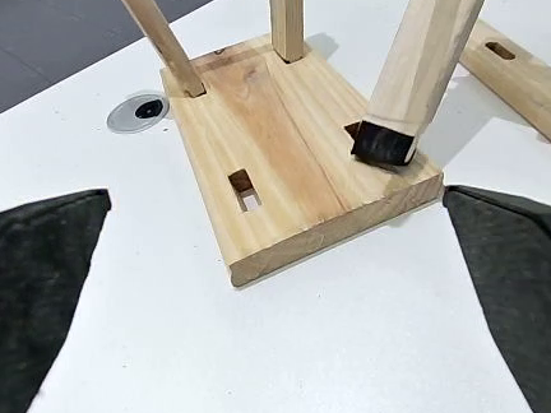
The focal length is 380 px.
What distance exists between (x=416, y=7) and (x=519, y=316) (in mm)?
201

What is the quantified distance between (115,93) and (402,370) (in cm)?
37.6

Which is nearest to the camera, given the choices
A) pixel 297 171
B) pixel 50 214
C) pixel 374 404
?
pixel 50 214

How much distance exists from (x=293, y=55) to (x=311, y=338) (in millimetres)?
252

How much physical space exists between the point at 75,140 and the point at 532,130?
38.5cm

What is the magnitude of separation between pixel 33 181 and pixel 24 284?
30.8cm

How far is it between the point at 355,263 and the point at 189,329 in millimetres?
102

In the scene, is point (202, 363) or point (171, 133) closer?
point (202, 363)

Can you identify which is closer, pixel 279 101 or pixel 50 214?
pixel 50 214

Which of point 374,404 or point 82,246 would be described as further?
point 374,404

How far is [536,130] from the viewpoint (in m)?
0.27

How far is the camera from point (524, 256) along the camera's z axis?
2.60 inches

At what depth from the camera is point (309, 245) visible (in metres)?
0.23

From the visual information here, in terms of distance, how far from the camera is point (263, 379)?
0.649 feet

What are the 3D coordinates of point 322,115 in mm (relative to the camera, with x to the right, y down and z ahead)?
(36, -70, 290)

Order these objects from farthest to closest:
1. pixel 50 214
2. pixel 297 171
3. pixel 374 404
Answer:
1. pixel 297 171
2. pixel 374 404
3. pixel 50 214

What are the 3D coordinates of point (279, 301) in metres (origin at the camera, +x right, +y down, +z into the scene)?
(0.003, 0.054, 0.223)

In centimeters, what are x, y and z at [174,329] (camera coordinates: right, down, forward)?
(-5.7, 6.9, 22.7)

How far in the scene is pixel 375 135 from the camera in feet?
0.78

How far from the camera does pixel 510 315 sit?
0.233 feet

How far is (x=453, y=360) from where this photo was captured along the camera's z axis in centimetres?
18.3

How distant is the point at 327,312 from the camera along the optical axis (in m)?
0.21

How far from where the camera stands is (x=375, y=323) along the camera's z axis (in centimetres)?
20.3
